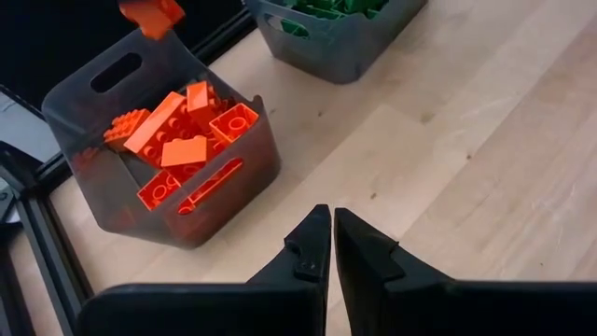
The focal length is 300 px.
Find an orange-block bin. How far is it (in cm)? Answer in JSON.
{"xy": [169, 125], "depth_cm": 26.6}
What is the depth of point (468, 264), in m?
0.21
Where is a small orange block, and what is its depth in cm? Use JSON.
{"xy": [237, 119], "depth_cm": 23.9}
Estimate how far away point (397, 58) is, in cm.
31.5
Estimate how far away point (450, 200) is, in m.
0.23
